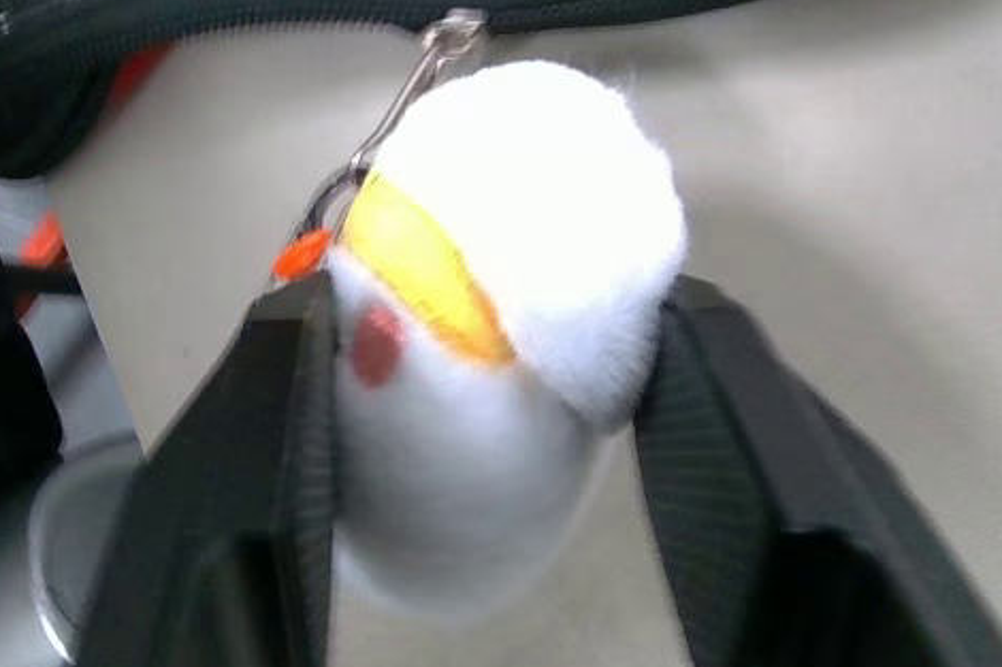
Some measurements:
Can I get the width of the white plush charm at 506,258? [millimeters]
33 millimeters
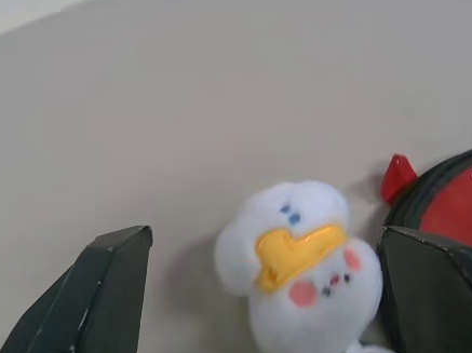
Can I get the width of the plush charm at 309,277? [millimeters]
48 millimeters
